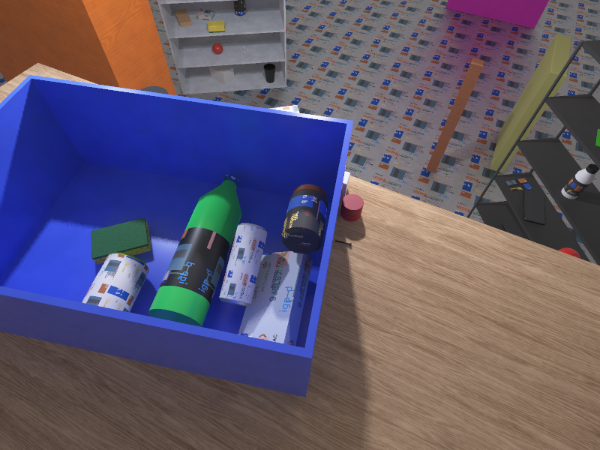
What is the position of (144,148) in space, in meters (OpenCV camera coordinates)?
(-0.324, -0.160, 0.783)

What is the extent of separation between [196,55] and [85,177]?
176.4cm

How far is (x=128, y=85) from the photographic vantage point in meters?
1.59

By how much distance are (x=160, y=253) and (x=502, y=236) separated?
688 mm

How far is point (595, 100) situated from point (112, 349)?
151.2 cm

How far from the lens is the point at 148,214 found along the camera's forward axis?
783mm

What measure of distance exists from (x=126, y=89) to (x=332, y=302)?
533 mm

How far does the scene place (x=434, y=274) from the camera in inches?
28.28

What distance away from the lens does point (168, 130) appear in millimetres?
727

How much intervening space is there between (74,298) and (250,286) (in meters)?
0.33

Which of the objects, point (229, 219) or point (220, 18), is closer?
point (229, 219)

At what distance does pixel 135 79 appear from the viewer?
1.62 meters

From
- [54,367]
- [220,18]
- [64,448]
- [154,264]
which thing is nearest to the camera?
[64,448]

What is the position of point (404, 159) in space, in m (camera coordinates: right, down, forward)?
(0.588, -0.369, 2.111)

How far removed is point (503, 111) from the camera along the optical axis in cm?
236.6

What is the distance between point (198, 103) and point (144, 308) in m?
0.38

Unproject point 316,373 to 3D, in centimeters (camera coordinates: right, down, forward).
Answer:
(2.7, 24.2, 61.1)

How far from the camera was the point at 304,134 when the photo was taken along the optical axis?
668 millimetres

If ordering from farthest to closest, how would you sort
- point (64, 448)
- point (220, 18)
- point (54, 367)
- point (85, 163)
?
point (220, 18) > point (85, 163) > point (54, 367) > point (64, 448)

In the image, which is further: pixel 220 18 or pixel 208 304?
pixel 220 18

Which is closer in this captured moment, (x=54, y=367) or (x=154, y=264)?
(x=54, y=367)

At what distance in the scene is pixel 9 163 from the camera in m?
0.67

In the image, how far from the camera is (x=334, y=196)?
0.54 m
